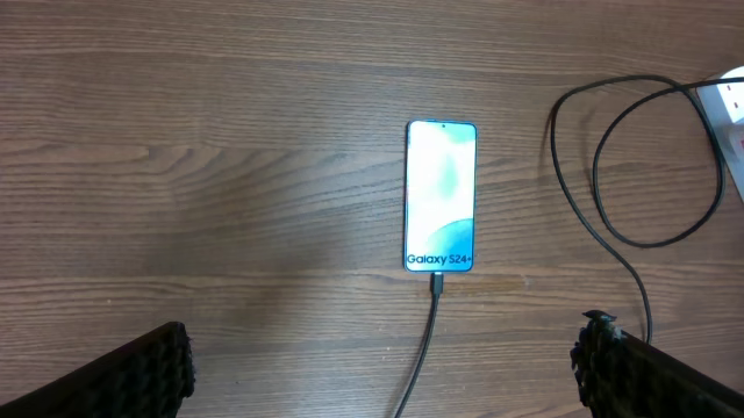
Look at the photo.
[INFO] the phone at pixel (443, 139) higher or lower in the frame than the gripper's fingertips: higher
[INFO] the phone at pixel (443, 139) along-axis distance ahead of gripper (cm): 31.6
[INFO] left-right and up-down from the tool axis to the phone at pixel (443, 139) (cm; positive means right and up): 7.3, -3.6
